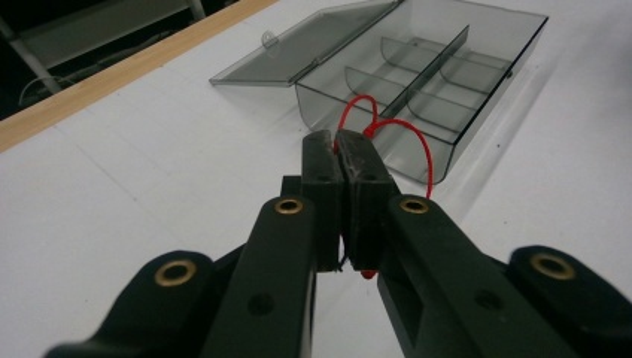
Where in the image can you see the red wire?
[370, 130]

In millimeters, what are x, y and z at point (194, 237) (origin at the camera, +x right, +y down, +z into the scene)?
(-77, 38, 208)

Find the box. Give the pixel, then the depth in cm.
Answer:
[433,82], 28.7 cm

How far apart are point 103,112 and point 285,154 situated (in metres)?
0.196

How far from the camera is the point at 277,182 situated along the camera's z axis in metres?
0.232

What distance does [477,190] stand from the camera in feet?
0.694

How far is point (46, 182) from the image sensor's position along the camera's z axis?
0.834ft

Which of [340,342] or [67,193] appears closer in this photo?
[340,342]

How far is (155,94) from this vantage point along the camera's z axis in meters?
0.322

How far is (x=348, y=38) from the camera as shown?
0.883ft

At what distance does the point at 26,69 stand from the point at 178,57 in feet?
4.482

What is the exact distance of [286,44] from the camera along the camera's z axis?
358mm

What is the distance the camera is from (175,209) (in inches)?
8.84

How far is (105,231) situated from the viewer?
0.217 meters

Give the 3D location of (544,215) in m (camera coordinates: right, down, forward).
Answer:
(0.140, 0.023, 0.195)

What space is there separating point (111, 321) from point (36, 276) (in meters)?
0.210

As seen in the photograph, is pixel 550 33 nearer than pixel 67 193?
No

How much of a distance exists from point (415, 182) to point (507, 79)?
105mm

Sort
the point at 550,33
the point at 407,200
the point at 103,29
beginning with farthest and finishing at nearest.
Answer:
the point at 103,29 > the point at 550,33 > the point at 407,200
